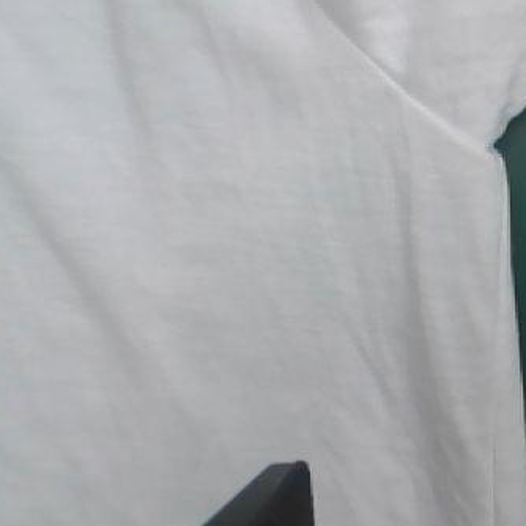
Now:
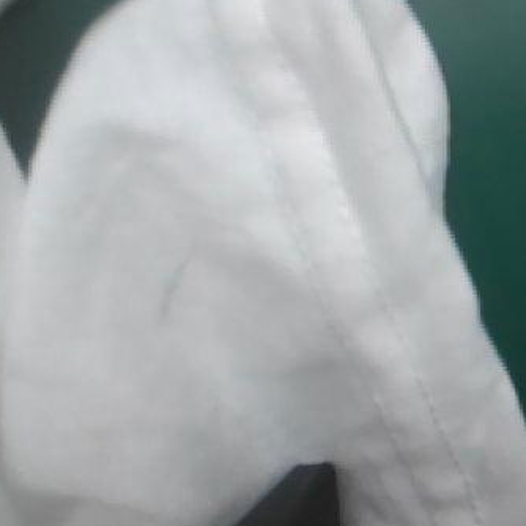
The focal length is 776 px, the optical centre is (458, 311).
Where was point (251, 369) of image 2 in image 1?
[515, 407]
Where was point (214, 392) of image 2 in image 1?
[490, 419]
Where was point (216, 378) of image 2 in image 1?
[492, 411]
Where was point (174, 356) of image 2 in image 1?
[468, 396]
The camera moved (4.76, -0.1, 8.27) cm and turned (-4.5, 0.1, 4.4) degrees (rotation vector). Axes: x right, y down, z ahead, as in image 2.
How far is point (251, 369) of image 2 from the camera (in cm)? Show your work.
In image 1: (515, 407)
Lens distortion: small
With the camera's turn undone = (515, 407) rotated by (4.5, -0.1, -4.4) degrees = (518, 341)
Shift in x = 518 − 251 = 267 px
Pixels from centre = 518 − 458 = 60 px
Depth = (focal length × move right − pixels from centre × move ahead) / shift = (776 × 4.76 − 60 × 8.27) / 267 = (3693.76 − 496.2) / 267 = 3197.56 / 267 = 12.0 cm
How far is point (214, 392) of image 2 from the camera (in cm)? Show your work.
In image 1: (490, 419)
Lens distortion: small
With the camera's turn undone = (490, 419) rotated by (4.5, -0.1, -4.4) degrees = (494, 355)
Shift in x = 494 − 214 = 280 px
Pixels from centre = 494 − 458 = 36 px
Depth = (focal length × move right − pixels from centre × move ahead) / shift = (776 × 4.76 − 36 × 8.27) / 280 = (3693.76 − 297.72) / 280 = 3396.04 / 280 = 12.1 cm
